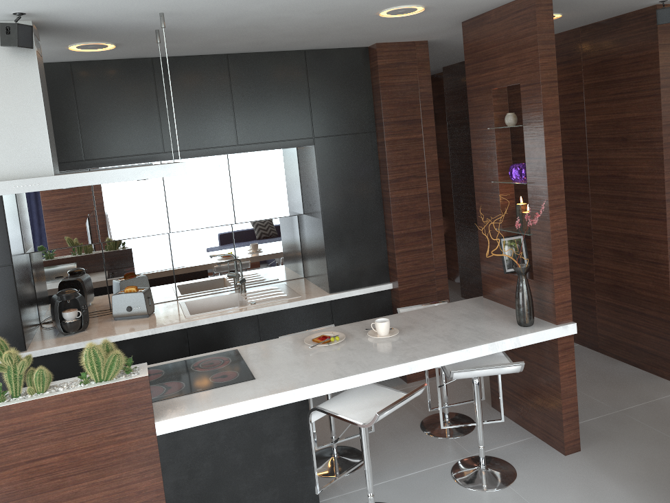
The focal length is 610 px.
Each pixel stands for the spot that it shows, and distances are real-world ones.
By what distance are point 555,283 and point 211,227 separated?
101 inches

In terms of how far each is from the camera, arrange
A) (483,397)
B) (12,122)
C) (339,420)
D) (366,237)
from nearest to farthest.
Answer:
(12,122) < (483,397) < (339,420) < (366,237)

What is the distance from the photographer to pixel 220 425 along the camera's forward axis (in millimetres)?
3014

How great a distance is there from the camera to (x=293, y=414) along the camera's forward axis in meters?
3.13

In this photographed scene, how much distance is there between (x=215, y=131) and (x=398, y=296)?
5.93ft

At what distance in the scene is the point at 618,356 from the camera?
4724 mm

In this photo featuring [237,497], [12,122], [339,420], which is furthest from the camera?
[339,420]

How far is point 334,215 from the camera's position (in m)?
4.48

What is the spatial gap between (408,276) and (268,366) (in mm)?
1698

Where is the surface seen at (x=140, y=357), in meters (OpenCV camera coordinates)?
(-1.31, 0.71, 4.17)

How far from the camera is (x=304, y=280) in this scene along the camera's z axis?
16.6ft

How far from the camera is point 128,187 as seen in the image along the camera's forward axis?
174 inches

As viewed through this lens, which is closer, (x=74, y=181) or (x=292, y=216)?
(x=74, y=181)

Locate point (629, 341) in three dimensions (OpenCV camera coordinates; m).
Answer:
(2.20, 0.66, 4.59)

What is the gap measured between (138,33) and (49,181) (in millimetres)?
984

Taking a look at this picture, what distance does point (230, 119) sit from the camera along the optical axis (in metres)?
4.13

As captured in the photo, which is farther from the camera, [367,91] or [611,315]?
[611,315]

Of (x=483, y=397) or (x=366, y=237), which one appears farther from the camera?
(x=366, y=237)

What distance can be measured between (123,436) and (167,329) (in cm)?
152

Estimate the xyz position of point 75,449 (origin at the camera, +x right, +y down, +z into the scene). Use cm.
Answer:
(-109, 83, 263)

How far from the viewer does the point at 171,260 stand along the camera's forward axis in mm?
4804

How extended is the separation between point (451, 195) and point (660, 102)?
346cm

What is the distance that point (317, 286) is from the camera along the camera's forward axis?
482 cm
